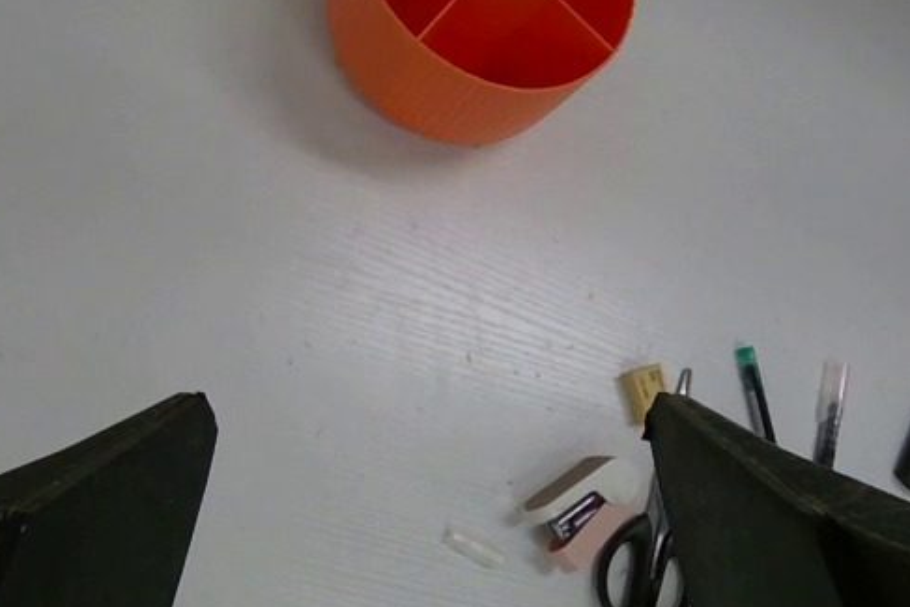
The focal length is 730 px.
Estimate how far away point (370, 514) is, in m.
0.376
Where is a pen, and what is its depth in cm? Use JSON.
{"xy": [746, 359], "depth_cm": 47.2}
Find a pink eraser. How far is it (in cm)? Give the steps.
Location: (572, 555)
Endpoints: (555, 563), (630, 510)
Size in the image = √((630 - 555)² + (563 - 510)²) = 92 px
Physical size ≈ 5.1 cm
Depth = focal length × physical size / size in the image = 730 × 5.1 / 92 = 40.5 cm
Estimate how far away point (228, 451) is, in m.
0.356
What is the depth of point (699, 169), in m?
0.488
